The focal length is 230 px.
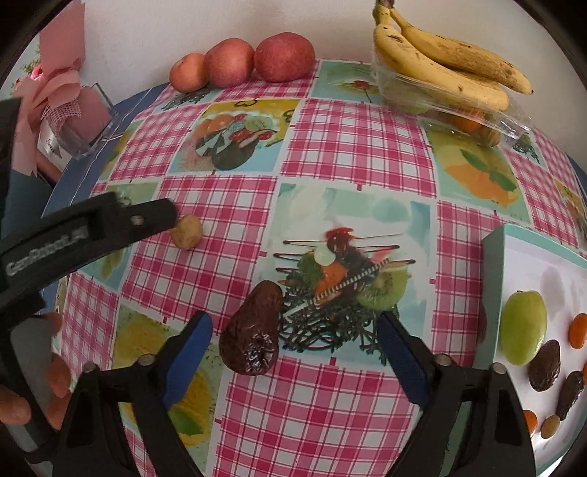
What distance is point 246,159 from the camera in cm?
18.0

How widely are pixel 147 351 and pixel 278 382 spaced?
108 mm

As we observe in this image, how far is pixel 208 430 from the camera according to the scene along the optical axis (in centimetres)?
11.5

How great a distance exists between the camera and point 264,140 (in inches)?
7.31

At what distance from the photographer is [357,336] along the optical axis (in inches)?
4.99

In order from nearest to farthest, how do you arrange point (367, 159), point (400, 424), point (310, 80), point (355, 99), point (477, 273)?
point (400, 424)
point (477, 273)
point (367, 159)
point (355, 99)
point (310, 80)

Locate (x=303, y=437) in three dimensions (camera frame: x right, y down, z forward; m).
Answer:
(0.007, 0.118, 0.108)

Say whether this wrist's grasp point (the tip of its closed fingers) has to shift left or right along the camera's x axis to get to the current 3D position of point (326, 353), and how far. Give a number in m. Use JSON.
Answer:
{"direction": "right", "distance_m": 0.019}

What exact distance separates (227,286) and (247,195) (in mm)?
71

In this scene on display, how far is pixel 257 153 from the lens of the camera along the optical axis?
18.0 centimetres

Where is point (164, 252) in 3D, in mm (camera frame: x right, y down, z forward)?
(-107, 1, 166)

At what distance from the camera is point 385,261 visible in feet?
0.456

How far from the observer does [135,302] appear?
0.154 meters

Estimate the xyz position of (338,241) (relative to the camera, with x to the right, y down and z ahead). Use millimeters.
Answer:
(31, -7, 147)

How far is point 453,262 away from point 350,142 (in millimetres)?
127

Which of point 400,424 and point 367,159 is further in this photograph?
point 367,159

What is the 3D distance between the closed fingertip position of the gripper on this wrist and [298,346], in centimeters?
2.2

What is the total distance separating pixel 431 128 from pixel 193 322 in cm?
25.7

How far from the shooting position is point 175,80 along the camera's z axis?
231 millimetres

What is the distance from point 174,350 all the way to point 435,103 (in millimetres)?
259

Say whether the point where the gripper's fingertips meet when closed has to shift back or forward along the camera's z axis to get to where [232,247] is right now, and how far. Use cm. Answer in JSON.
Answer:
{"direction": "forward", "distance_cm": 2.9}

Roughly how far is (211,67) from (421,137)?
27.1 cm

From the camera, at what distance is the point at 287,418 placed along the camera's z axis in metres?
0.114

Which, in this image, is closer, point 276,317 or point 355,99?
point 276,317

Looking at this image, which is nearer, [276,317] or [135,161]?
[276,317]

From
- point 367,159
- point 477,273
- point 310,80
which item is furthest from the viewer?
point 310,80

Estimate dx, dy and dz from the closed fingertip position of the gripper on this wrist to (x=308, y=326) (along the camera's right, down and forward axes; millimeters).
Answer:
(9, 9, 4)
